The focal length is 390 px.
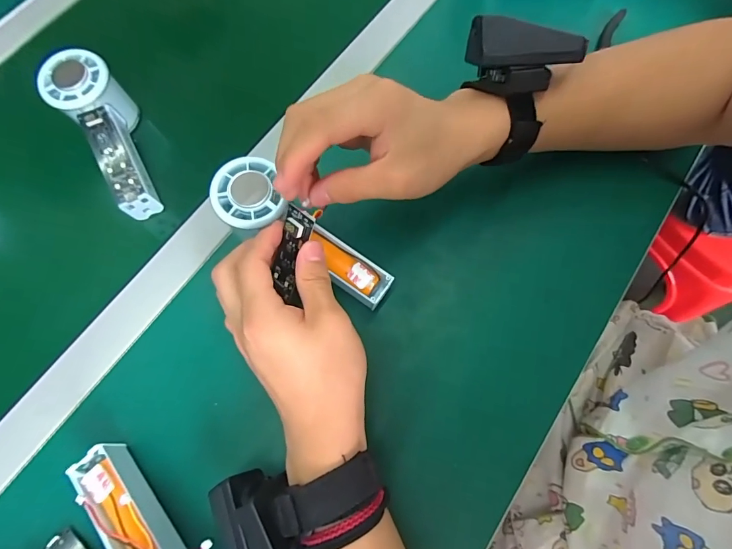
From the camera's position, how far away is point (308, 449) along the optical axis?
0.755 feet

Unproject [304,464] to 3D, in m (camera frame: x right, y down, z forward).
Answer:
(-0.036, 0.111, 0.229)

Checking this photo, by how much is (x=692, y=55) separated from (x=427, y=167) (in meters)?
0.22

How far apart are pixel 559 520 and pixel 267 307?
347mm

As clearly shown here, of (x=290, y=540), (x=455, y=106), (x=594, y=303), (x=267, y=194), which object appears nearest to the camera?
(x=290, y=540)

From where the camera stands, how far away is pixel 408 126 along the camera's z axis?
0.23m

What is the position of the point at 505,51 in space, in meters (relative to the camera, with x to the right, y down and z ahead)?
(0.087, -0.140, 0.246)

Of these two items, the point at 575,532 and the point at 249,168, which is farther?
the point at 575,532

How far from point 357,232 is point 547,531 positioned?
331mm

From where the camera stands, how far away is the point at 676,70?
281mm

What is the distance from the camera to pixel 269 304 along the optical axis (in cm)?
23.4

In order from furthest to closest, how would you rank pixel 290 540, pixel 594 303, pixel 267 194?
pixel 594 303 > pixel 267 194 > pixel 290 540

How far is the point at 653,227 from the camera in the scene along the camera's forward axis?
0.34 metres

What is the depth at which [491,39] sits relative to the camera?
245 mm

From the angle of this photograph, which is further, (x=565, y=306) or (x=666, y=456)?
(x=565, y=306)

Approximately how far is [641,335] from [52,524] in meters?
0.55

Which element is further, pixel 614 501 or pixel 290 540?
pixel 614 501

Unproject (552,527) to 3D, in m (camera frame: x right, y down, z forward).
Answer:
(0.175, 0.238, 0.369)

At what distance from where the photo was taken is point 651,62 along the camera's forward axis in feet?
0.91

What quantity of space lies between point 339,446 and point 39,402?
0.25 m

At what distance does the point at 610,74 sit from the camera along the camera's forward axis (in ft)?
0.90

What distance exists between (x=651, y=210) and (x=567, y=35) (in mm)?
184

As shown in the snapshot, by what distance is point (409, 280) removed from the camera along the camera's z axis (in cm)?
32.9
